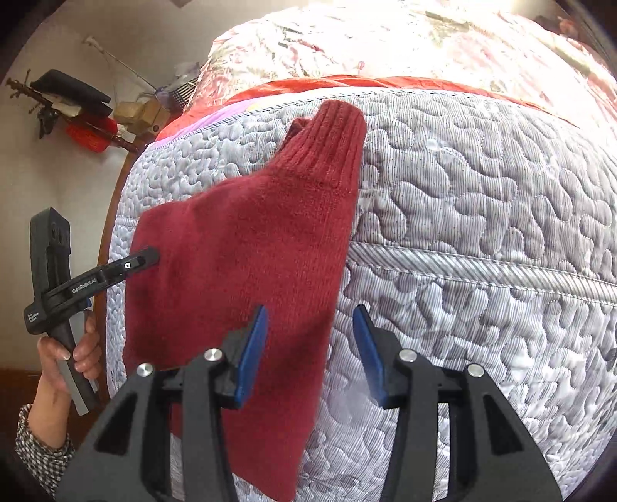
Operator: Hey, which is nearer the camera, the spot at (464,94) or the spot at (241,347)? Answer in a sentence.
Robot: The spot at (241,347) is closer.
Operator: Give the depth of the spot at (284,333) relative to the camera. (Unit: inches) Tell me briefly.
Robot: Around 5.1 in.
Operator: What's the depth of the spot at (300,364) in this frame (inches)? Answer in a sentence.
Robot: The depth is 5.2 in.
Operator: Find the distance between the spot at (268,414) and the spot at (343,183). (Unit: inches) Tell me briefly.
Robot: approx 6.0 in
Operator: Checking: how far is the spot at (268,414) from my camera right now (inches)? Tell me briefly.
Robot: Close to 4.9 in.
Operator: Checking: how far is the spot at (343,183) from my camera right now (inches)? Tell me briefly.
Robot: Maybe 5.4 in.
